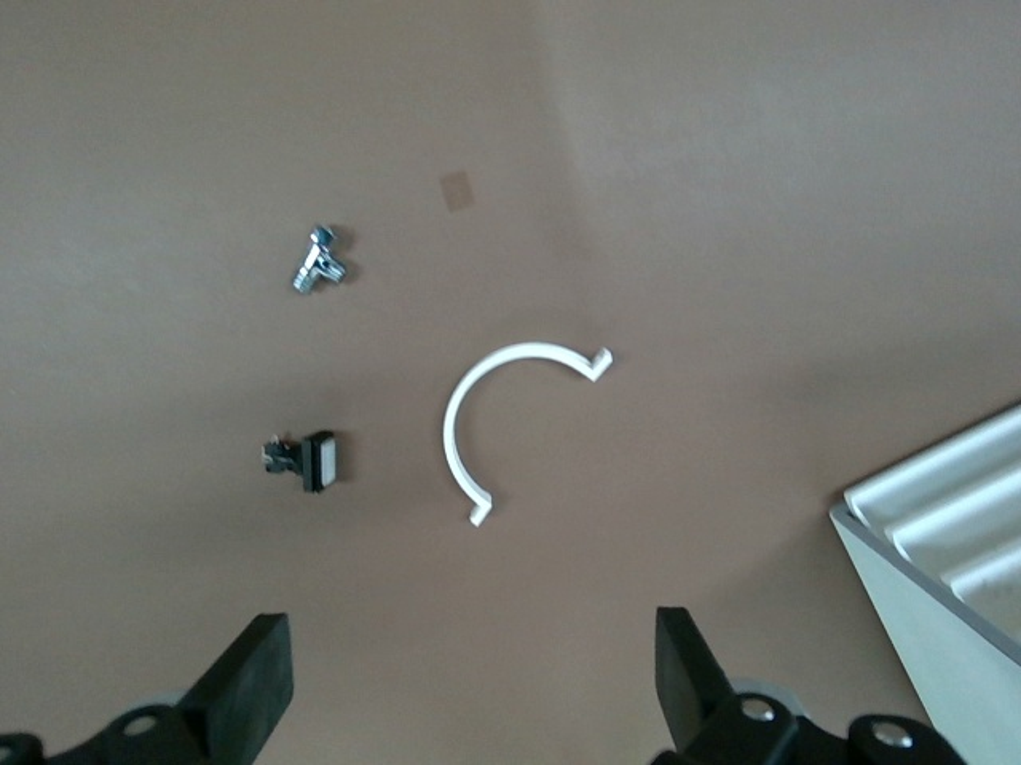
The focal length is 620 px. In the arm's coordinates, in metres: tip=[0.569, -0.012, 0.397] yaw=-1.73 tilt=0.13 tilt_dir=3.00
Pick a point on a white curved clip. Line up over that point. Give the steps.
White curved clip: pixel (547, 351)
Where the gripper would land: (502, 364)
Offset right in the picture ~ 0.041 m
Offset up in the picture ~ 0.011 m
Picture right, in the arm's axes = (cos(yaw), sin(yaw)) = (cos(-1.73), sin(-1.73)) = (-0.159, -0.987)
Picture up, in the arm's axes = (-sin(yaw), cos(yaw)) = (0.987, -0.159)
Move = offset right * picture right + offset up * picture up = 0.041 * (-0.159, -0.987) + 0.011 * (0.987, -0.159) = (0.004, -0.042) m
Target = tip + move = (0.569, -0.012) + (0.004, -0.042) = (0.573, -0.054) m
Distance to move = sqrt(0.004**2 + (-0.042)**2) = 0.042 m
Lined up to begin with (within 0.02 m)? 0.042 >= 0.02, so no
